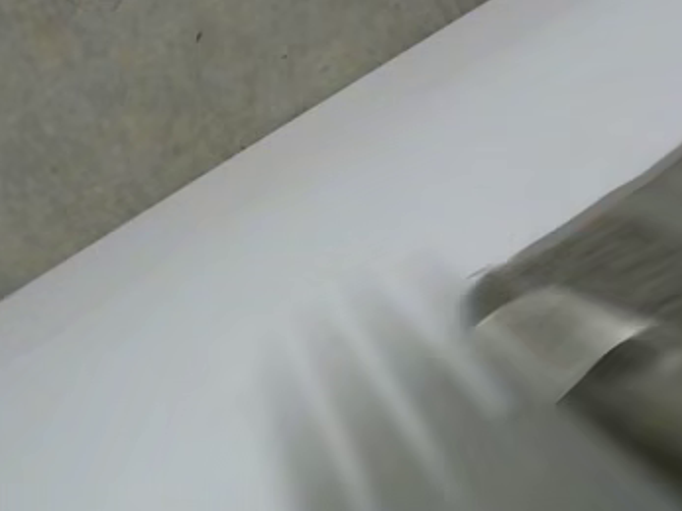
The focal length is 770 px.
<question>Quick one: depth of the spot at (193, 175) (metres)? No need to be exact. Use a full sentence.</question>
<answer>The estimated depth of the spot at (193, 175) from the camera is 0.68 metres.</answer>
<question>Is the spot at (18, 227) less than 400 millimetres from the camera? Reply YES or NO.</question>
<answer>NO.</answer>
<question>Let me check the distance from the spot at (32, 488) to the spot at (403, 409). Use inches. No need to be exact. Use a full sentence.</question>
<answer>A straight line from the spot at (32, 488) to the spot at (403, 409) would be 8 inches long.</answer>
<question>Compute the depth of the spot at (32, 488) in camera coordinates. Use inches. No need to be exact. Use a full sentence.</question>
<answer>Relative to the camera, the spot at (32, 488) sits at a depth of 15 inches.</answer>
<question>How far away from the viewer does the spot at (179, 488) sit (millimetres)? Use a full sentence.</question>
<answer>Relative to the camera, the spot at (179, 488) sits at a depth of 322 millimetres.</answer>
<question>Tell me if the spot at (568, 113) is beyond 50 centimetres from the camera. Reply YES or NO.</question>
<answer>NO.</answer>
